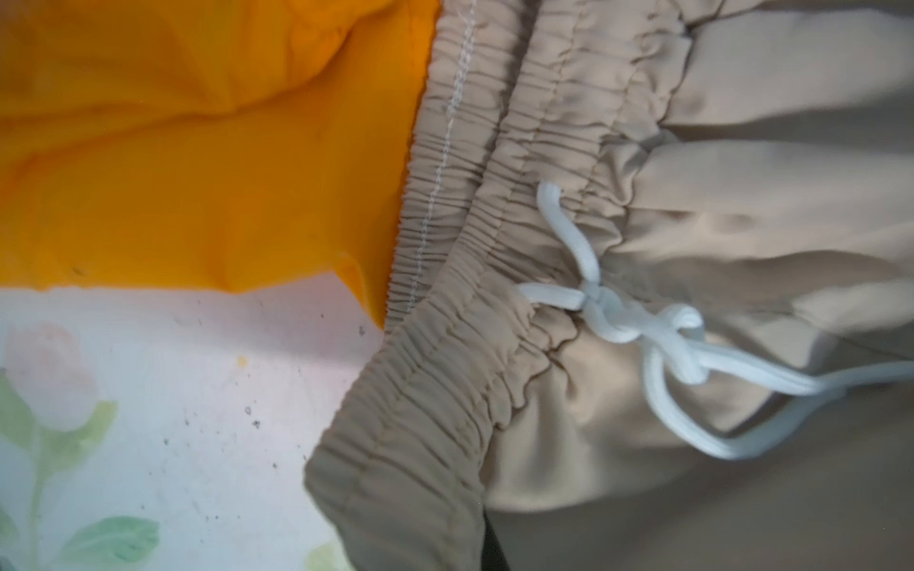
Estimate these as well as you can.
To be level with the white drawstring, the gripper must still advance 1.2 centimetres.
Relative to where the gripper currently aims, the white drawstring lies 10.9 centimetres to the right and 2.5 centimetres up.
